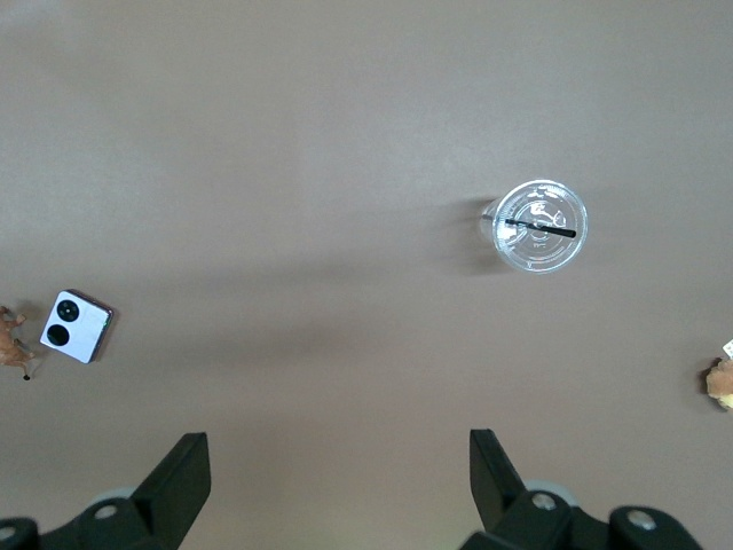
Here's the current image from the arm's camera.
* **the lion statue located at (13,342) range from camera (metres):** 0.614
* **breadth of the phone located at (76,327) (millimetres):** 78
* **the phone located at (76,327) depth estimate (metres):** 0.611
